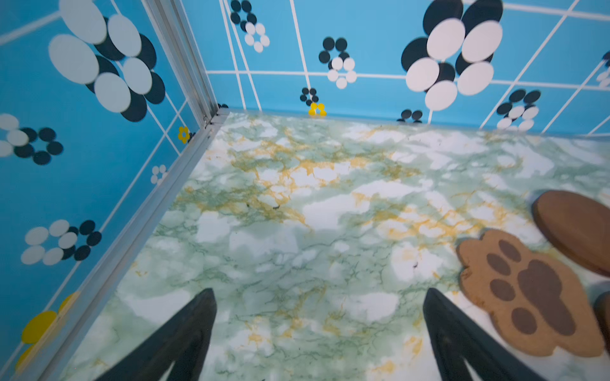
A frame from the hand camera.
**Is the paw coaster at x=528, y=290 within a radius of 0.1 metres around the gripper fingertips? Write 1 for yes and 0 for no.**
0

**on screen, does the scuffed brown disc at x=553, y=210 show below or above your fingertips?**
above

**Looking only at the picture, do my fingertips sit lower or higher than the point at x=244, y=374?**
higher

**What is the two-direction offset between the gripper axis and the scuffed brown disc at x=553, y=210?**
right by 0.307 metres and down by 0.074 metres

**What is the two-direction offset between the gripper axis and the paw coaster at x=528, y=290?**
right by 0.219 metres and down by 0.111 metres

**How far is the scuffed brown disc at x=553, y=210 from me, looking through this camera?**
about 0.276 metres

